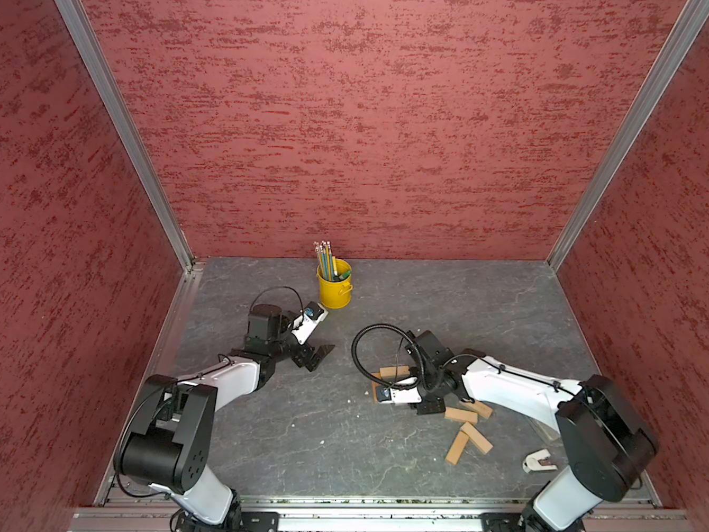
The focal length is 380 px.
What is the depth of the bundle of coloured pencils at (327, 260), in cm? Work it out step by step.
Real size ≈ 11.2 cm
Opposite edges: (323, 239), (331, 280)
Apparent size = √((331 - 323)² + (280 - 239)²) = 42 px
Depth = focal length × real size / apparent size = 380 × 11.2 / 42 = 101.3 cm
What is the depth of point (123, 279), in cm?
93.6
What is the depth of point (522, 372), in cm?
57.8
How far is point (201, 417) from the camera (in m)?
0.476
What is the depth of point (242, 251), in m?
1.244
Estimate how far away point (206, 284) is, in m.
1.174
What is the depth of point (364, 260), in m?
1.251
